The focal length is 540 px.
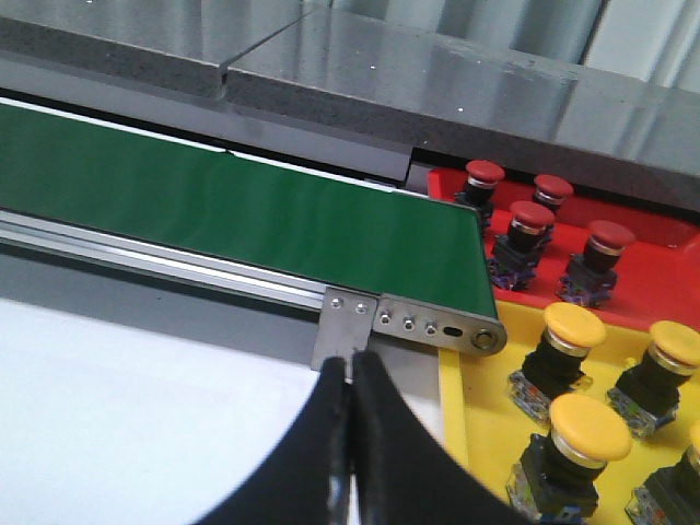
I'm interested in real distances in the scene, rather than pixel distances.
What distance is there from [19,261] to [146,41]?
1.064 ft

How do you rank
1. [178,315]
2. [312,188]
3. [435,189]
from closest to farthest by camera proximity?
[178,315] < [312,188] < [435,189]

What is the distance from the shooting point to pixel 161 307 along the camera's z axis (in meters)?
0.385

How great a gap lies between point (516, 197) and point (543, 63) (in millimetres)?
529

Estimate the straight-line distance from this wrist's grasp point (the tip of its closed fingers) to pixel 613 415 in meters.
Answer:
0.207

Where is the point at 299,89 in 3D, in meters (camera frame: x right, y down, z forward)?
(-0.052, -0.175, 0.588)

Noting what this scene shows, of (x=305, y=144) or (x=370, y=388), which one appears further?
(x=305, y=144)

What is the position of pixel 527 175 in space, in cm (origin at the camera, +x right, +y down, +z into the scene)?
(20.6, -8.4, 61.5)

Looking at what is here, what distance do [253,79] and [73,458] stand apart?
429 mm

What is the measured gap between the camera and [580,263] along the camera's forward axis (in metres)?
0.474

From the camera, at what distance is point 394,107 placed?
1.915 feet

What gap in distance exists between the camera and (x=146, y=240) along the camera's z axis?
329mm

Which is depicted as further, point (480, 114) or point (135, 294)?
point (480, 114)

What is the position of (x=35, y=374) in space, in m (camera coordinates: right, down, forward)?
(-0.181, 0.073, 0.316)

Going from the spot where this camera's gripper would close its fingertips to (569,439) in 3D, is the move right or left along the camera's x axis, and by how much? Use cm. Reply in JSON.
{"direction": "right", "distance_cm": 10.3}

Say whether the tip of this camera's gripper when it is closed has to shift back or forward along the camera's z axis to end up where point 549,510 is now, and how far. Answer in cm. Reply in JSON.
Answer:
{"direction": "forward", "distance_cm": 15.9}

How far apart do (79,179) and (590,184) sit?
0.506m

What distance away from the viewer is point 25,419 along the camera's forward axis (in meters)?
0.291

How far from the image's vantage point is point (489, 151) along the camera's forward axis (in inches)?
23.38

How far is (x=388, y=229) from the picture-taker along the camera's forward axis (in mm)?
404

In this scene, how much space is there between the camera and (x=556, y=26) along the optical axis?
114.5cm

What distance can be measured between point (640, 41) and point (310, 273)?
3.585 ft

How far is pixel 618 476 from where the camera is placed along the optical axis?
0.338 m

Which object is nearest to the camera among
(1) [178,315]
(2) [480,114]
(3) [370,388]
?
(3) [370,388]

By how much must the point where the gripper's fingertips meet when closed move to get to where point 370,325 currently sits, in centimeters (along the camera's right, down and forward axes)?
(1.2, 1.5, 22.0)

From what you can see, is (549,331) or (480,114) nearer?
(549,331)

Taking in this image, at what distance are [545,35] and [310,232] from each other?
3.306 ft
